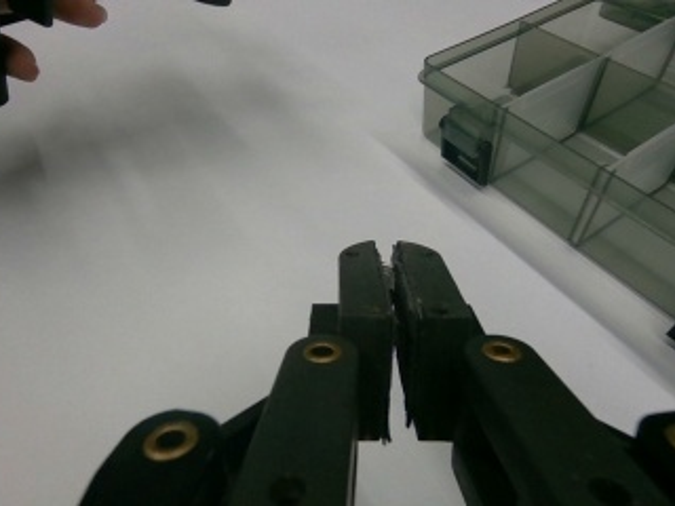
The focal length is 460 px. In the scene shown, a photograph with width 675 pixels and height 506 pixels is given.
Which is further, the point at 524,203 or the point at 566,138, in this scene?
the point at 566,138

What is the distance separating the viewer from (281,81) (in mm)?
285

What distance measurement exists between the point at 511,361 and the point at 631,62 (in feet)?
0.71

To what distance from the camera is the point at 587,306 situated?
6.57 inches

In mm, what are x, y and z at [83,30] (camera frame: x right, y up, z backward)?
(-197, 173, -357)

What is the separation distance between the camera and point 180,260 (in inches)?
7.85

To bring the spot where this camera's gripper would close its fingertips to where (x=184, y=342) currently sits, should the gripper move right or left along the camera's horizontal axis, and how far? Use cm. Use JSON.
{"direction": "left", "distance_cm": 6.9}

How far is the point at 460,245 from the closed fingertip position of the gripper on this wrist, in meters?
0.09

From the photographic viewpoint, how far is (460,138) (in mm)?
194

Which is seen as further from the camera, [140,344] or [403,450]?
[140,344]

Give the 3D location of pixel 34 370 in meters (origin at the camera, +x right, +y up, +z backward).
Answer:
(-0.113, -0.044, -0.172)

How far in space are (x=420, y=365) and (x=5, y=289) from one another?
7.84 inches

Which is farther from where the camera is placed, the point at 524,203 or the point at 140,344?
the point at 524,203

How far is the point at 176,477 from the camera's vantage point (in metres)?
0.05

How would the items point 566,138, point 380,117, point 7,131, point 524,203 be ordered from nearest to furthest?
point 524,203, point 566,138, point 380,117, point 7,131

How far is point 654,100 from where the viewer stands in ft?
0.62

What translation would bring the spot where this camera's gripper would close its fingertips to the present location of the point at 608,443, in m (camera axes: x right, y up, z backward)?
(0.019, -0.015, 0.061)

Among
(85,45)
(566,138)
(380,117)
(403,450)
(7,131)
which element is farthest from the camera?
(85,45)

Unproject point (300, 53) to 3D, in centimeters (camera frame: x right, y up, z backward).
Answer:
(-2.4, 13.3, -30.5)

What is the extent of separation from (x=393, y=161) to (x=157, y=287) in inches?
4.90

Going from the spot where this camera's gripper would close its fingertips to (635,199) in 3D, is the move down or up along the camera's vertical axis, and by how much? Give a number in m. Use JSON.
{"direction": "up", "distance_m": 0.024}

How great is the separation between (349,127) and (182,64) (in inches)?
5.49

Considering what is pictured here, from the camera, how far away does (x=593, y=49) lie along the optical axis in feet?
0.86

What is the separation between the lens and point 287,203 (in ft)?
0.71

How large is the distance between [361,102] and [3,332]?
0.672 ft

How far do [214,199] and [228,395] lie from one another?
10.0 centimetres

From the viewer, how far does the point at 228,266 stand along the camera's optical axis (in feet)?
0.64
